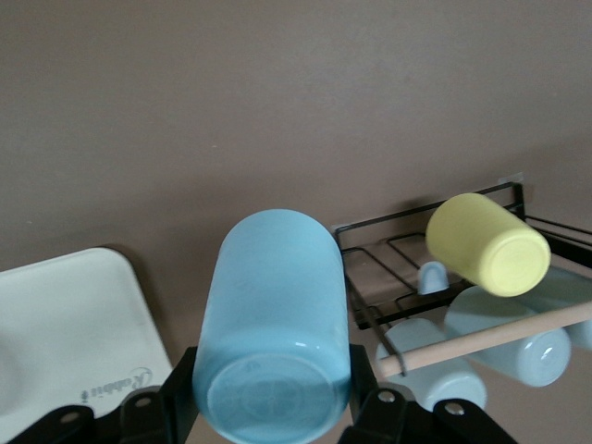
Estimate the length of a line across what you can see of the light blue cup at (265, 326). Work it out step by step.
Real span: about 5.6 cm
Endpoints: (202, 326), (347, 326)
Apparent span = 347 - 202 = 145 px
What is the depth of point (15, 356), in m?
0.403
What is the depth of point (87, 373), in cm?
41.8
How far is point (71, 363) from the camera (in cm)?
41.2
